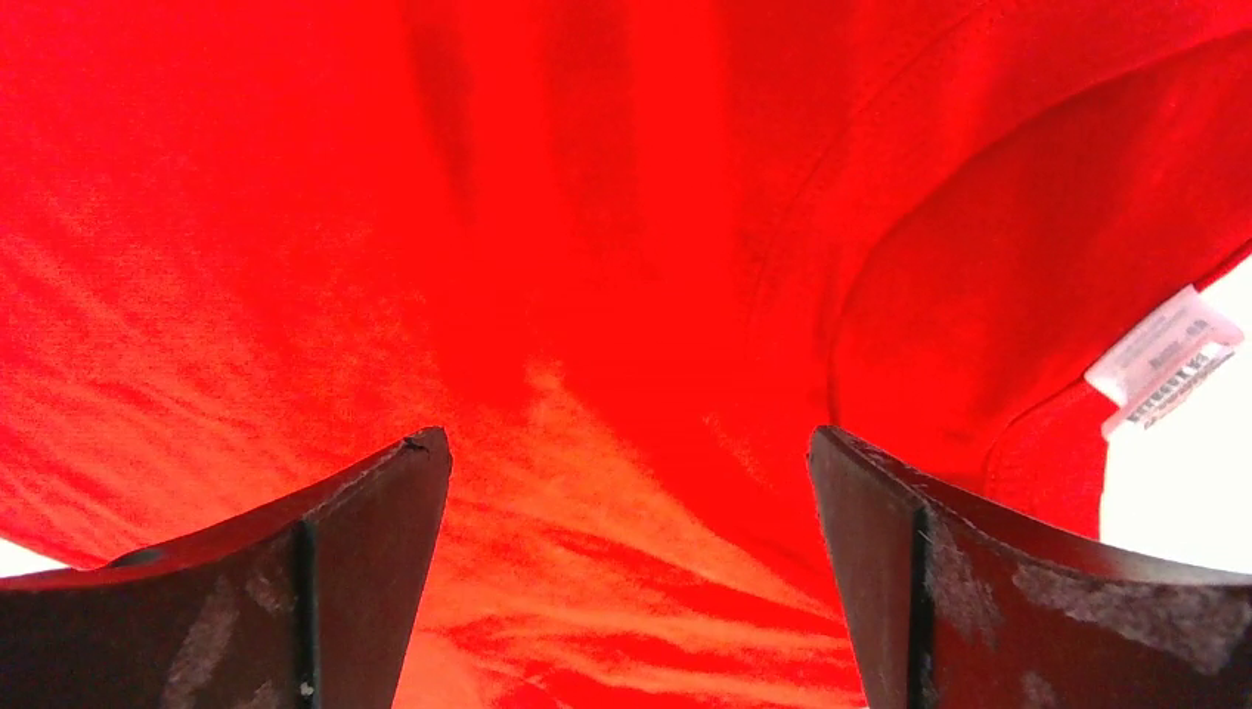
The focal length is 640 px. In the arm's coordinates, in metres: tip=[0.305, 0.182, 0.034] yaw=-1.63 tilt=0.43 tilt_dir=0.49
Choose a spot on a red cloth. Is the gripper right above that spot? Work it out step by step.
Red cloth: at (592, 268)
Going straight down, the gripper lands at: (655, 376)
Offset right in the picture ≈ -0.016 m
Offset up in the picture ≈ 0.030 m
Picture right, in the arm's axes = (cos(yaw), sin(yaw)) = (cos(-1.63), sin(-1.63)) = (-0.059, -0.998)
Picture up, in the arm's axes = (-sin(yaw), cos(yaw)) = (0.998, -0.059)
Move = offset right · picture right + offset up · picture up = -0.016 · (-0.059, -0.998) + 0.030 · (0.998, -0.059) = (0.031, 0.014) m
New position = tip + move = (0.305, 0.182) + (0.031, 0.014) = (0.336, 0.196) m
Length of the move = √(0.031² + 0.014²) = 0.034 m
Lined up (within 0.02 m)? 0.034 ≥ 0.02, so no
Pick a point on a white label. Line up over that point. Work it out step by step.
White label: at (1167, 362)
Going straight down, the gripper lands at: (655, 376)
Offset right in the picture ≈ 0.117 m
Offset up in the picture ≈ 0.019 m
Picture right, in the arm's axes = (cos(yaw), sin(yaw)) = (cos(-1.63), sin(-1.63)) = (-0.059, -0.998)
Picture up, in the arm's axes = (-sin(yaw), cos(yaw)) = (0.998, -0.059)
Move = offset right · picture right + offset up · picture up = 0.117 · (-0.059, -0.998) + 0.019 · (0.998, -0.059) = (0.012, -0.118) m
New position = tip + move = (0.305, 0.182) + (0.012, -0.118) = (0.317, 0.064) m
Length of the move = √(0.012² + (-0.118)²) = 0.119 m
Lined up to begin with (within 0.02 m)? 0.119 ≥ 0.02, so no
